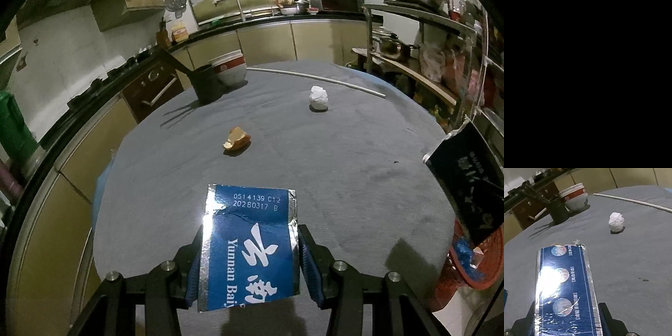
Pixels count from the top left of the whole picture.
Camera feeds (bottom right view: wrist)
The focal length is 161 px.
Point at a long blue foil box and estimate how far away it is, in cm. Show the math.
Position in the image: (565, 299)
Endpoints: (535, 298), (596, 298)
Span in pixels = 596 − 535 = 61 px
Real span ≈ 4.3 cm
Depth = focal length × real span / span in pixels = 161 × 4.3 / 61 = 11.3 cm
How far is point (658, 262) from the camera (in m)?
0.269
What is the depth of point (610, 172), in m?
1.381
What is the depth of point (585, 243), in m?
0.443
